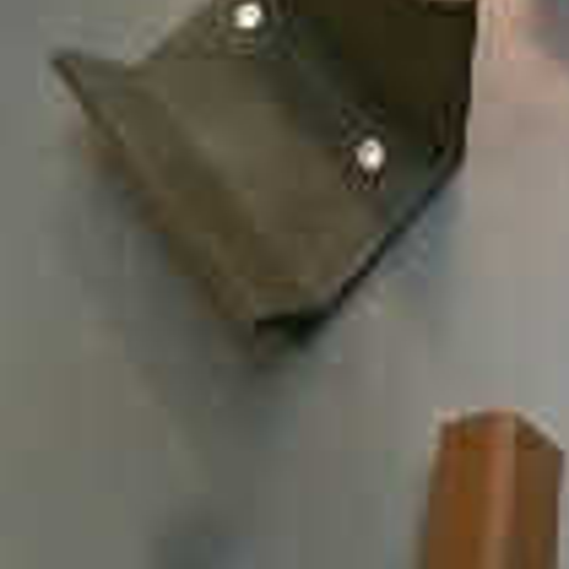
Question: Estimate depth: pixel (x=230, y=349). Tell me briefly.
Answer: Maybe 31.5 centimetres.

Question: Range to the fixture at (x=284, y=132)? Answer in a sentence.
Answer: It's about 33.9 centimetres away.

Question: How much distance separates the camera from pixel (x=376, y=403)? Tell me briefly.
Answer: About 30.1 centimetres.

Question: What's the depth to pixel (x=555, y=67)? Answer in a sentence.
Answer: It's roughly 34.6 centimetres from the lens.

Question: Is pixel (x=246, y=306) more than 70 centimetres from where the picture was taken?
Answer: No.

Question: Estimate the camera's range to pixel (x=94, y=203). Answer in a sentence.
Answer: It's about 34.5 centimetres away.

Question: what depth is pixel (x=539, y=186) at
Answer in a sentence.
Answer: The depth is 32.6 centimetres.

